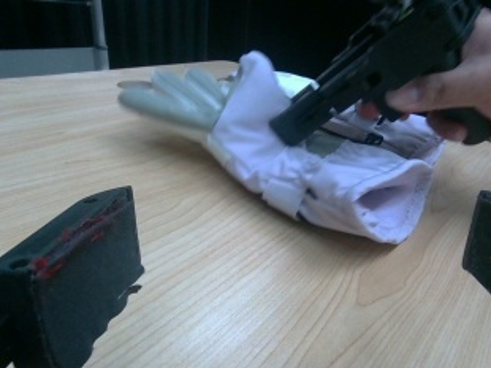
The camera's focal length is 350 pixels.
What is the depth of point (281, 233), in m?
0.217
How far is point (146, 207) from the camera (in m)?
0.223
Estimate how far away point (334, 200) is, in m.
0.196
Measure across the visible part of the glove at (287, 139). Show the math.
Real size ≈ 23.0 cm
Opposite edges: (150, 85), (424, 194)
Apparent size = √((424 − 150)² + (194 − 85)²) = 295 px
